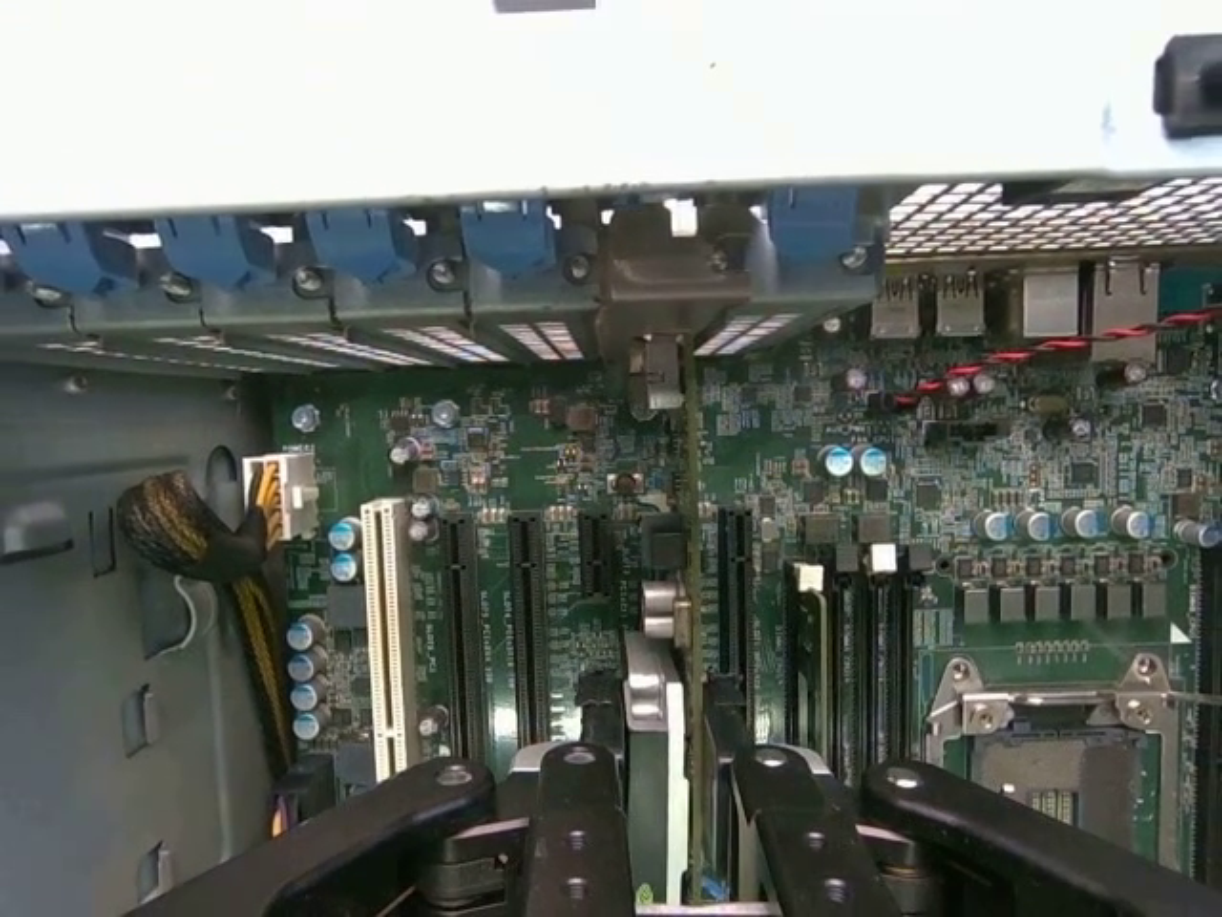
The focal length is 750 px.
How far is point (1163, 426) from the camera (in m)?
0.219
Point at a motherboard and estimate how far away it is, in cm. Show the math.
Location: (951, 577)
Opposite edges: (287, 555), (1201, 597)
Size in pixels = sqrt((1201 - 287)**2 + (597 - 555)**2) = 915 px
Real size ~ 27.4 cm
Depth = focal length * real size / size in pixels = 750 * 27.4 / 915 = 22.5 cm
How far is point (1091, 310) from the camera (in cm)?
18.9
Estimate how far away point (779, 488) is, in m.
0.222
